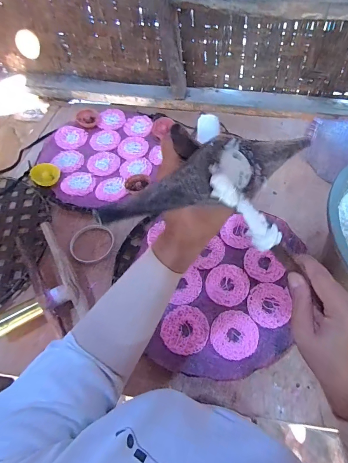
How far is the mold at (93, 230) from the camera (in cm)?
62.6
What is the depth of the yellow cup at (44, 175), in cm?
72.1
